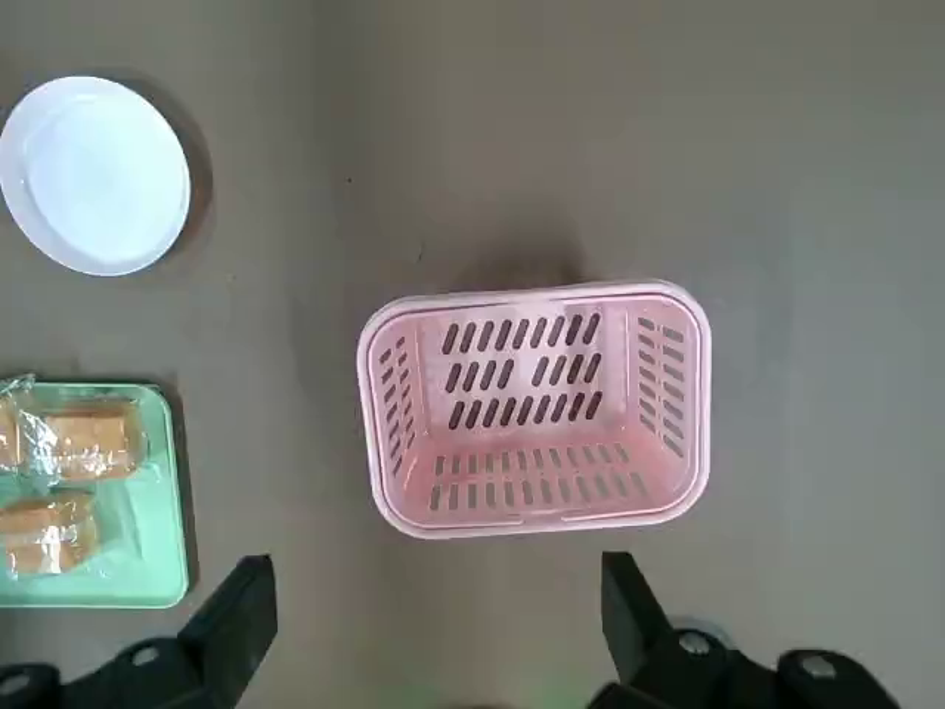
the small pink basket width estimate = 27.6 centimeters
3D distance between the white plate at <93, 163> and the small pink basket at <526, 409> = 50.1 centimeters
viewer distance to the white plate = 56.0 centimeters
